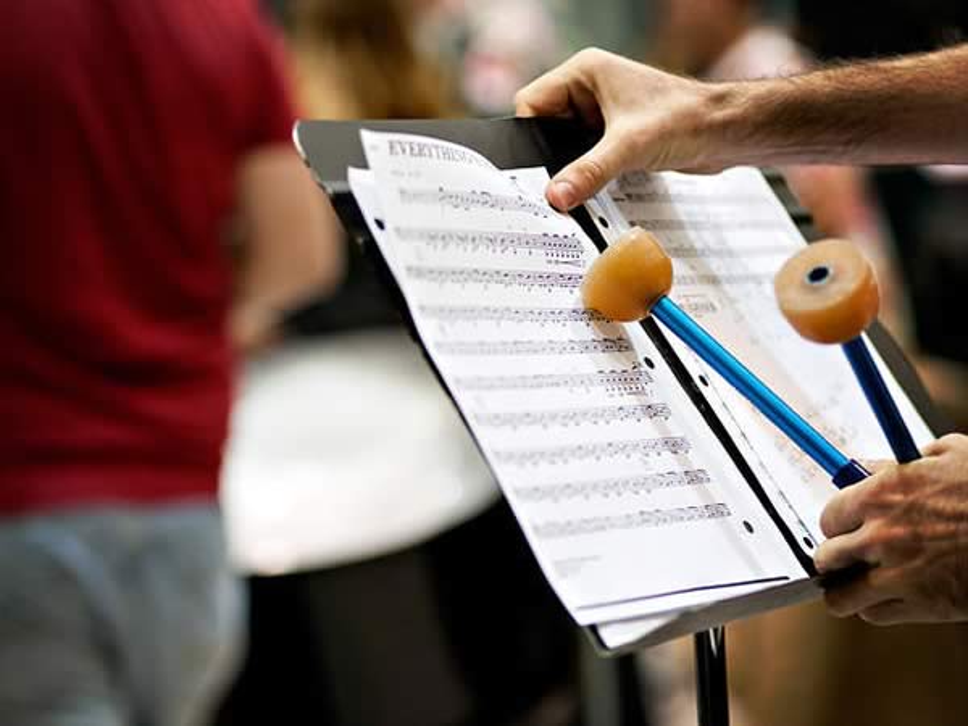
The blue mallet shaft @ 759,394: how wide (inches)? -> ~0.4 in
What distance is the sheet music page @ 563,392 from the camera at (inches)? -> ~38.9 in
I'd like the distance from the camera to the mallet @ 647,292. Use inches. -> ~40.1 in
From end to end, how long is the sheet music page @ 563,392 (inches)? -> ~10.8 in
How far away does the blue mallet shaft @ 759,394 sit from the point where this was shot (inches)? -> ~40.0 in
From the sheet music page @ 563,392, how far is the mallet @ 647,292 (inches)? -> ~2.8 in
